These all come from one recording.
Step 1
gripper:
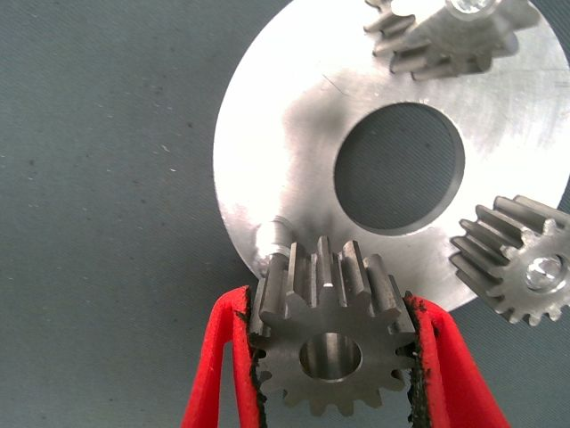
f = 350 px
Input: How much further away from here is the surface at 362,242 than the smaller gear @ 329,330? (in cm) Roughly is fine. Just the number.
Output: 6
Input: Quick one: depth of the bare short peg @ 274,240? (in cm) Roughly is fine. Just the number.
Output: 11
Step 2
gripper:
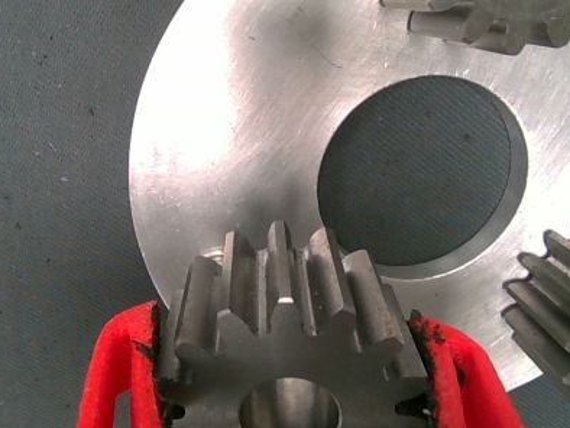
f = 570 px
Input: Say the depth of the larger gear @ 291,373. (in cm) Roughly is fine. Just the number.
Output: 8
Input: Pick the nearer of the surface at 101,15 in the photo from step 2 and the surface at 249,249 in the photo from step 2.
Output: surface at 249,249 in the photo from step 2
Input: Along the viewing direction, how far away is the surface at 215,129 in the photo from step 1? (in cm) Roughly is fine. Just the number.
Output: 12
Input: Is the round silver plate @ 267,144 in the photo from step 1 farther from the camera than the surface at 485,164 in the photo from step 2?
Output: No
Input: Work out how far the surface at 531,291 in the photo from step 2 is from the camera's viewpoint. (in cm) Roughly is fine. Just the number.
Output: 15
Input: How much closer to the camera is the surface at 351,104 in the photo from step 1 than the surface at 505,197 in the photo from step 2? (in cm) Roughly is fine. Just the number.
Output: 3
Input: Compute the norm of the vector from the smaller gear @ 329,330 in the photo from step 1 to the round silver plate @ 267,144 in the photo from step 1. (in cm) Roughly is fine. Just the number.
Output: 7
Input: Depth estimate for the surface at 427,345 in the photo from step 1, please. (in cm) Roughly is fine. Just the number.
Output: 7
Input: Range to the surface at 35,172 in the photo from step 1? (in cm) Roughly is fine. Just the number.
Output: 13
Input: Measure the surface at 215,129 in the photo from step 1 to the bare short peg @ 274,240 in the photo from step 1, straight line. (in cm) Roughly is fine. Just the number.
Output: 5
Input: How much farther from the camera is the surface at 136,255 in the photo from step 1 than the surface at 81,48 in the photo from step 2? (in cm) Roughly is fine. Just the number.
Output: 2
